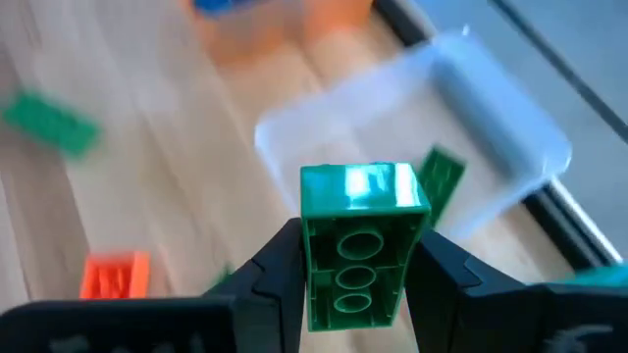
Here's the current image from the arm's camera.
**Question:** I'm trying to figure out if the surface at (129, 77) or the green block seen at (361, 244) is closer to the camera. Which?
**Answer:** the green block seen at (361, 244)

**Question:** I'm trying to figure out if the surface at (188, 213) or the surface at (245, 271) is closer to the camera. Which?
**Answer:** the surface at (245, 271)

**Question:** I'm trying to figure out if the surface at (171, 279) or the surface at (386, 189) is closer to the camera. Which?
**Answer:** the surface at (386, 189)

